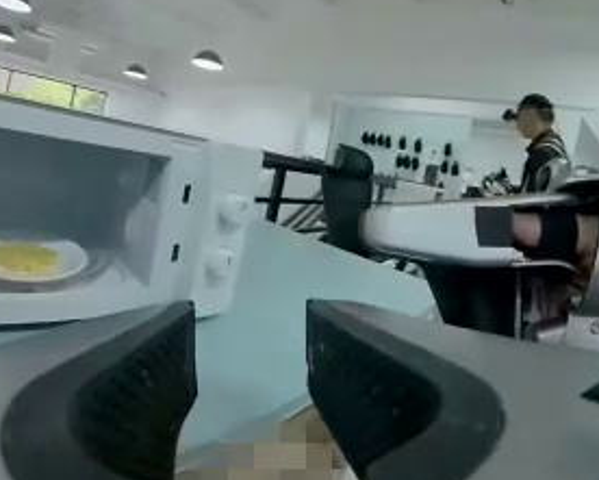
From the viewpoint of this photo, the surface at (150, 57) is 16ft away.
From the viewpoint of this photo, the surface at (406, 74) is 14ft away.
From the viewpoint of this photo, the surface at (359, 29) is 14ft away.
From the viewpoint of this photo, the surface at (402, 11) is 13ft away.
From the viewpoint of this photo, the surface at (341, 211) is 6ft away.
From the viewpoint of this photo, the surface at (402, 92) is 14ft away.
Measured in 3D, the distance from the surface at (402, 92) to the surface at (402, 11) is 4ft.
From the surface at (166, 337) to the surface at (359, 29) it is 18ft.
